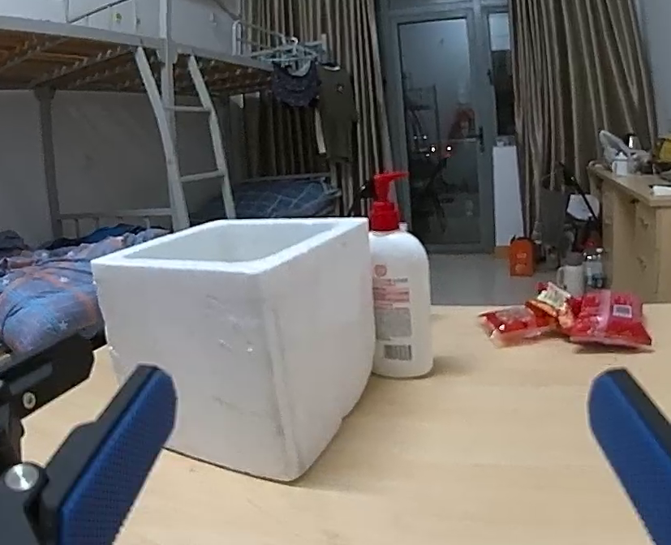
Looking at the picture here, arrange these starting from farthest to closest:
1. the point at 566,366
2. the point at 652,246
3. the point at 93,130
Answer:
the point at 93,130
the point at 652,246
the point at 566,366

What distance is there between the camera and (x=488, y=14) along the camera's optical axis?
344.7cm

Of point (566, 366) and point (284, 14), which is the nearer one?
point (566, 366)

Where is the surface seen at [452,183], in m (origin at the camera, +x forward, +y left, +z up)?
(3.917, -0.944, 0.716)

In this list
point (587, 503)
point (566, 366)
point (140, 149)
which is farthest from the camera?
point (140, 149)

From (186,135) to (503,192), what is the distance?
2490mm

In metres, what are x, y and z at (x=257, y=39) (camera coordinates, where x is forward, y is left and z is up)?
(3.935, 0.708, 1.992)

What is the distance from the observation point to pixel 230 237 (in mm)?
487

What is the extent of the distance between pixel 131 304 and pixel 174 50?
2.013 metres

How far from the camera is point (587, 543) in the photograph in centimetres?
23.4

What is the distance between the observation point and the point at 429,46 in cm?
369.9

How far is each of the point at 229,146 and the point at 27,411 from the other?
4147mm

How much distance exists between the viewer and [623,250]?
2234 millimetres

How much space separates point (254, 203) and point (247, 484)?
10.842ft

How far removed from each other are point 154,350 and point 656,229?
5.471 ft

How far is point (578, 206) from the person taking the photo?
9.308 ft

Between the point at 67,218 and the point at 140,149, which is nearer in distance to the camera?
the point at 67,218

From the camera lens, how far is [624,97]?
3.048 meters

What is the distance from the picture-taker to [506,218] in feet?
12.276

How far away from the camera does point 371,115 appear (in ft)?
12.460

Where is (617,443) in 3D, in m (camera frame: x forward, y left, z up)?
(0.090, -0.059, -0.038)

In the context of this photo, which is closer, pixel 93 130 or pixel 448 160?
pixel 93 130

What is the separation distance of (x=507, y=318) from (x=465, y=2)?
3778mm
